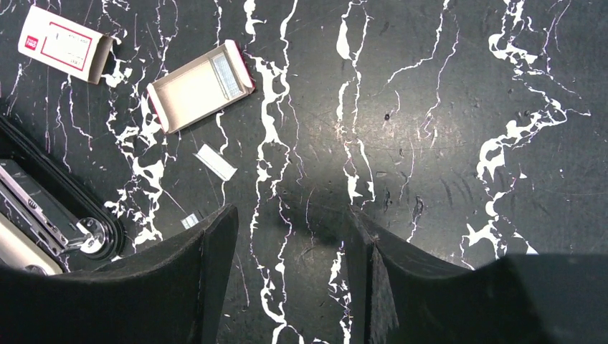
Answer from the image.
I need the distance from the fingertips to the small white box at <57, 42>. -> 24 cm
